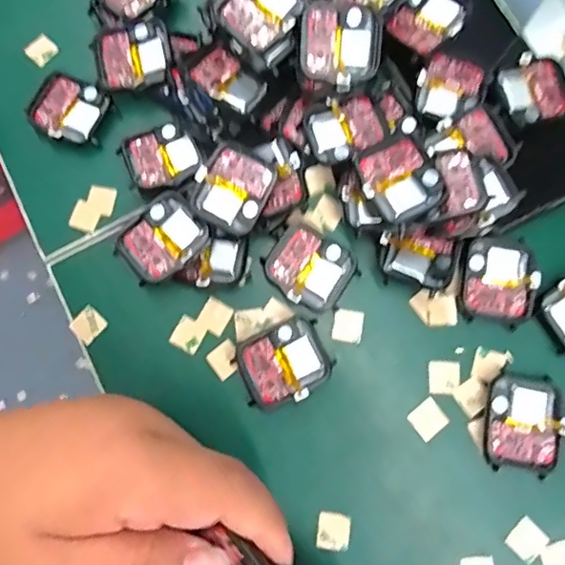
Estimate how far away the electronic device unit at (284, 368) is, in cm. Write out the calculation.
Opposite edges: (244, 384), (323, 346)
Physical span ≈ 4.5 cm
Span in the image = √((323 - 244)² + (384 - 346)²) = 88 px
Focal length ≈ 540 px
Distance from the camera = focal length · physical span / span in the image = 540 · 4.5 / 88 = 27.6 cm
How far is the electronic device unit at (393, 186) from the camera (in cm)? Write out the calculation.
Opposite edges: (380, 143), (418, 219)
Physical span ≈ 4.3 cm
Span in the image = √((418 - 380)² + (219 - 143)²) = 85 px
Distance from the camera = focal length · physical span / span in the image = 540 · 4.3 / 85 = 27.3 cm
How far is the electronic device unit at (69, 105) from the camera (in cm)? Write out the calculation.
Opposite edges: (34, 97), (102, 123)
Physical span ≈ 4.2 cm
Span in the image = √((102 - 34)² + (123 - 97)²) = 73 px
Distance from the camera = focal length · physical span / span in the image = 540 · 4.2 / 73 = 31.1 cm
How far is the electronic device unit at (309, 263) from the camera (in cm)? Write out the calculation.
Opposite edges: (273, 247), (343, 291)
Physical span ≈ 4.5 cm
Span in the image = √((343 - 273)² + (291 - 247)²) = 83 px
Distance from the camera = focal length · physical span / span in the image = 540 · 4.5 / 83 = 29.3 cm
